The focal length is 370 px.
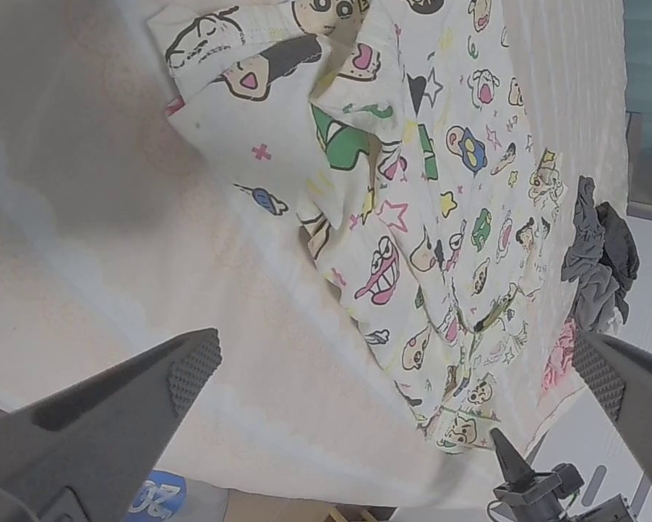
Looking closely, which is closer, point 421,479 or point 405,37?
point 405,37

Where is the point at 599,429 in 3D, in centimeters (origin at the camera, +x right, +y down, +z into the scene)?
(93.6, 68.0, 113.4)

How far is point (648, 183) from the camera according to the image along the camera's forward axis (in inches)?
56.63

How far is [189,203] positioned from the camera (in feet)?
0.548

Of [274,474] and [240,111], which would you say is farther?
[274,474]

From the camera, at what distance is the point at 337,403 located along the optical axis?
297mm

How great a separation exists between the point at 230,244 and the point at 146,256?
0.135 ft

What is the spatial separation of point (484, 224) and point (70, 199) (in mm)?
374

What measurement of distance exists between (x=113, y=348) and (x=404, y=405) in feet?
0.956

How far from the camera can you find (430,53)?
20.5 cm

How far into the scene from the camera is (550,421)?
1130 mm

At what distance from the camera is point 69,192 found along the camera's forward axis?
133 millimetres

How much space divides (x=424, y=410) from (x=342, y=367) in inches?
6.01

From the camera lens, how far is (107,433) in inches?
2.52

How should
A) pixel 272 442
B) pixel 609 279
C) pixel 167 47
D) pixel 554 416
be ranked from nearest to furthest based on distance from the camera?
1. pixel 167 47
2. pixel 272 442
3. pixel 609 279
4. pixel 554 416

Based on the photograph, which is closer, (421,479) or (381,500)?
(381,500)

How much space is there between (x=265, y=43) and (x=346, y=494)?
0.401 meters

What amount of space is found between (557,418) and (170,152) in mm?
1442

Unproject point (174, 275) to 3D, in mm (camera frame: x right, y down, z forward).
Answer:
(-70, 9, 175)

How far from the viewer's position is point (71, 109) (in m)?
0.121

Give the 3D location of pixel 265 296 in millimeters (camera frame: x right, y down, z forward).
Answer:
(-33, 20, 215)

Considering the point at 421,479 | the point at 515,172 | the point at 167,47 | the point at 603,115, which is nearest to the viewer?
the point at 167,47

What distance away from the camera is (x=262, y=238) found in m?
0.200
